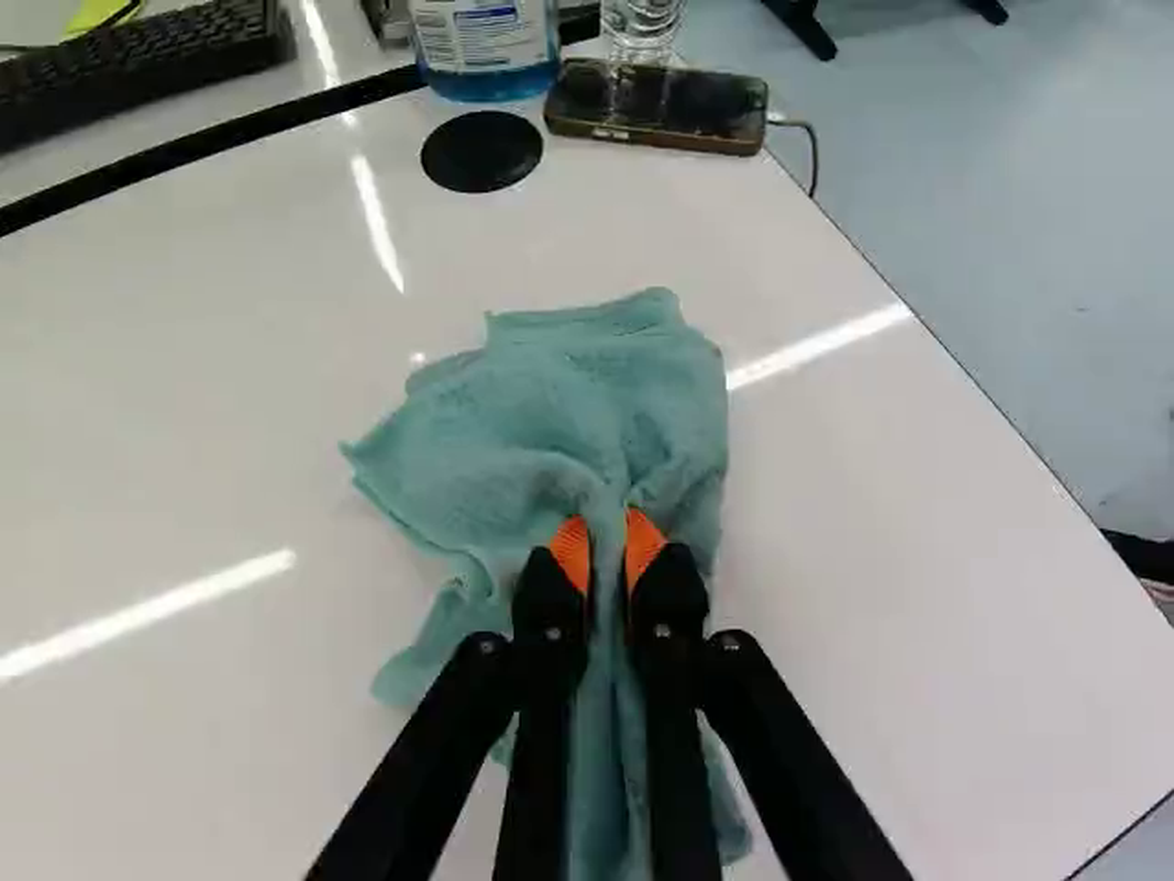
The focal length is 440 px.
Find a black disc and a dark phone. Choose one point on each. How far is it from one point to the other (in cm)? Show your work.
Black disc: at (483, 151), depth: about 31.9 cm
Dark phone: at (703, 111), depth: about 32.0 cm
Gap in the image plane: about 16.5 cm
Depth gap = 32.0 - 31.9 = 0.1 cm
Distance = sqrt(gap in the image plane^2 + depth gap^2) = sqrt(16.5^2 + 0.1^2) = 16.5 cm
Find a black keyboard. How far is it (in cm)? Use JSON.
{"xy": [166, 63], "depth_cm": 33.0}
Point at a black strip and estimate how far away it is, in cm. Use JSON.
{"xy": [349, 96], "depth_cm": 35.1}
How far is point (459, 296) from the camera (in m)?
0.274
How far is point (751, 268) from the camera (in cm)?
27.9
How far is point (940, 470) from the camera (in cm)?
22.7
